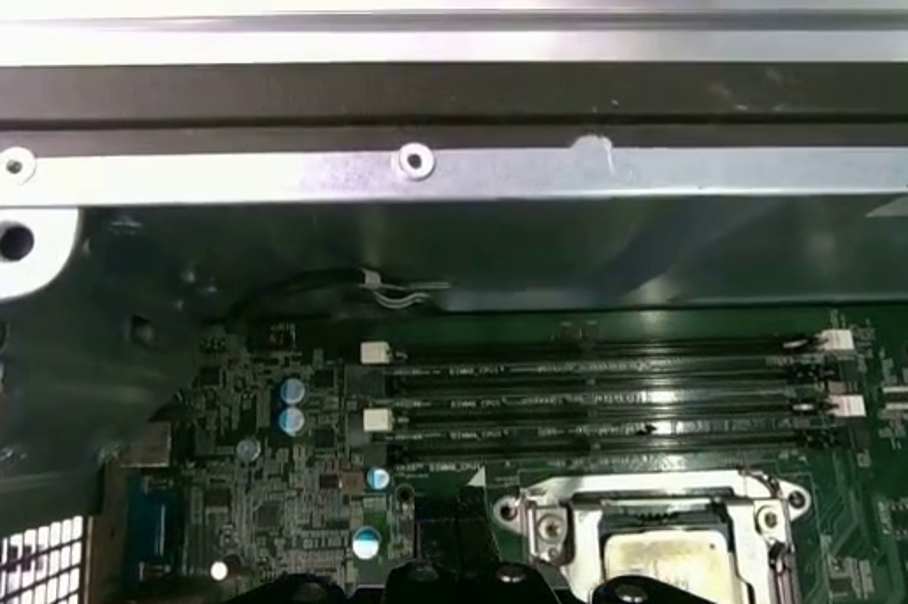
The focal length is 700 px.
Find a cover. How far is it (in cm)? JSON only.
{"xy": [643, 492], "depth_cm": 22.0}
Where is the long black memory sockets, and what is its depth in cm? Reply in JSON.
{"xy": [608, 387], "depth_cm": 22.9}
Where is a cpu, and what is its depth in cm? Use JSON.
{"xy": [664, 552], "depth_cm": 21.1}
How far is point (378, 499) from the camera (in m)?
0.219
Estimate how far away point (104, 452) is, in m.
0.155
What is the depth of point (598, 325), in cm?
23.4
